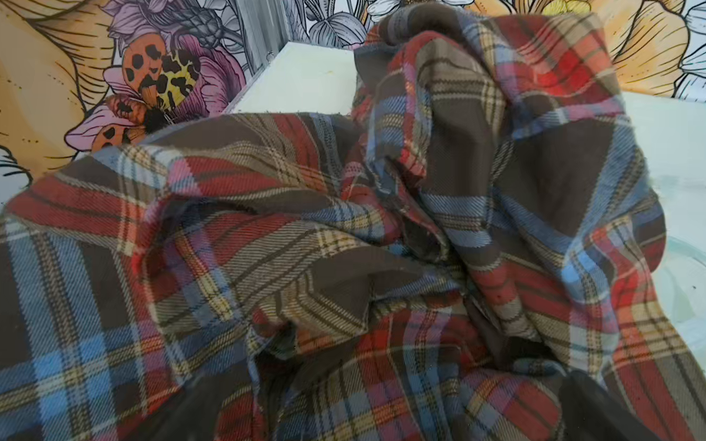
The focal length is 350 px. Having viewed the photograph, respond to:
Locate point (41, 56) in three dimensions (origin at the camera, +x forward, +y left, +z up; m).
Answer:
(0.256, 0.209, 0.105)

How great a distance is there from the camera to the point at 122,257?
0.483ft

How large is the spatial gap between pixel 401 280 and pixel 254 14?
1.384 ft

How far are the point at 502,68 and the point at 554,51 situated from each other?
24 mm

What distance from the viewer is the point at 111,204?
14.0 centimetres

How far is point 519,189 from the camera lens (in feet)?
0.442

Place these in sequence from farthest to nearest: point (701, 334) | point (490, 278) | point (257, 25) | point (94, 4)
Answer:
point (257, 25), point (94, 4), point (701, 334), point (490, 278)

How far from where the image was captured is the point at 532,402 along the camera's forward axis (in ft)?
0.458

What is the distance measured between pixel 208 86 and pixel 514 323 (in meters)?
0.393

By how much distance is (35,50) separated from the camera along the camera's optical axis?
0.827 feet

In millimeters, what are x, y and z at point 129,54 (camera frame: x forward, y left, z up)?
(314, 188, 134)

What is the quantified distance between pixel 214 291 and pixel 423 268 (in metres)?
0.078

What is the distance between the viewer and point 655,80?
0.353 meters

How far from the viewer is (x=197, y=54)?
1.256 ft

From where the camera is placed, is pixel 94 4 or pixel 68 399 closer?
pixel 68 399

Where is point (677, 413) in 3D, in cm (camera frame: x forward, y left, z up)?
(13.5, -13.2, -7.3)

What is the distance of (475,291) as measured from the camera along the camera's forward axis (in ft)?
0.519

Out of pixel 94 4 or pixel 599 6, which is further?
pixel 599 6

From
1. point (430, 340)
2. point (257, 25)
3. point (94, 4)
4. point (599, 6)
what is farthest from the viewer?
point (257, 25)

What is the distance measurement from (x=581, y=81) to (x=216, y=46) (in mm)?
393

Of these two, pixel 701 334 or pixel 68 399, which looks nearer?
pixel 68 399

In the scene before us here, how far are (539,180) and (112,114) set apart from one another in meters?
0.336

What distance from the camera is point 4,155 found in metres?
0.253
